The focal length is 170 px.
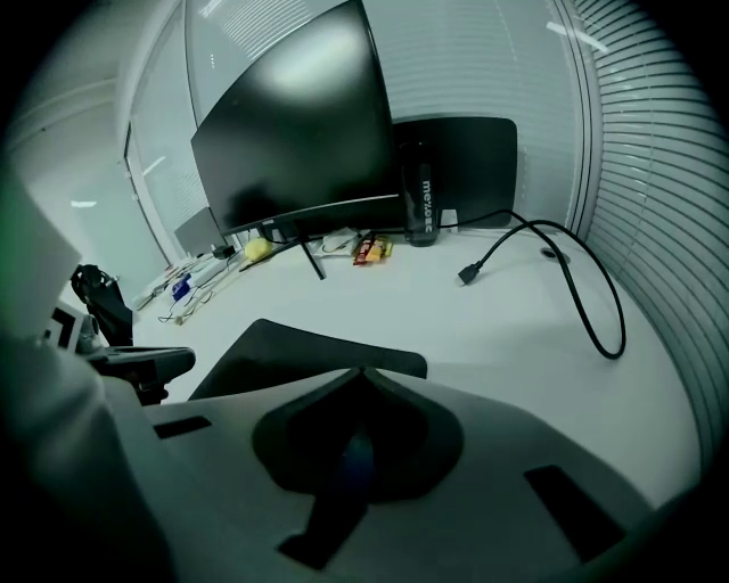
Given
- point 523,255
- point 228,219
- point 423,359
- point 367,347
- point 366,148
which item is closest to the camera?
point 423,359

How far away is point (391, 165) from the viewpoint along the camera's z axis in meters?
0.21

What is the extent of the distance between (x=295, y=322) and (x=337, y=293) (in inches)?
3.14

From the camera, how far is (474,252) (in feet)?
0.97

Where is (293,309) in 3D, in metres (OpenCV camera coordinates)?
(-0.115, 0.033, 0.261)

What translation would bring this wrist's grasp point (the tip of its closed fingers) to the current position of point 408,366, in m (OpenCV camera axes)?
(0.048, 0.022, 0.050)

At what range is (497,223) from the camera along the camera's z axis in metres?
0.33

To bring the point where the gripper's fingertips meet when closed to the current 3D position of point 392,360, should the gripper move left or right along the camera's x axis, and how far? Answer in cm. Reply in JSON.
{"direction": "right", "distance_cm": 3.4}

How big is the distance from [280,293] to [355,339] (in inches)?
7.56

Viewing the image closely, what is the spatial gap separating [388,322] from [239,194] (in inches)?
18.21

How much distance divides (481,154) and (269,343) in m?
0.50

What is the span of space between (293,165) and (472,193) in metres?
0.36

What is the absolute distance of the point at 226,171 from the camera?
314mm

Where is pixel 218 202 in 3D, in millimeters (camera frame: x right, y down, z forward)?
(-448, -263, 393)

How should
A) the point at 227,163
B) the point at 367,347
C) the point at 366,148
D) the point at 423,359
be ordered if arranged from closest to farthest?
the point at 423,359
the point at 367,347
the point at 366,148
the point at 227,163

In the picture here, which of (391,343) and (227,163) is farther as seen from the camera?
(227,163)

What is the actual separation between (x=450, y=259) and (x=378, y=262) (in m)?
0.13

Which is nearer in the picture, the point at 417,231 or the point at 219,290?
the point at 417,231

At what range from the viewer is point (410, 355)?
164mm

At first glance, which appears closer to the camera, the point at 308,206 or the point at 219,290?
the point at 308,206

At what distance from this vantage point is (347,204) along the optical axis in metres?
0.26

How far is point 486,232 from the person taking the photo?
0.35 meters

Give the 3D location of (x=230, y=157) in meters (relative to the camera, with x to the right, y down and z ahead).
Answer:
(-0.323, -0.313, 0.286)

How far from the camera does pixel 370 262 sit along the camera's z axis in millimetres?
332

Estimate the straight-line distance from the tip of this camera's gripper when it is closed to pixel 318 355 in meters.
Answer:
0.09

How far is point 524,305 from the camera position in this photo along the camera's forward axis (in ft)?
0.58

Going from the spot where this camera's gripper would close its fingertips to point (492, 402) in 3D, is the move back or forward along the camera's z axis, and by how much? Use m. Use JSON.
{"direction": "back", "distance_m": 0.050}
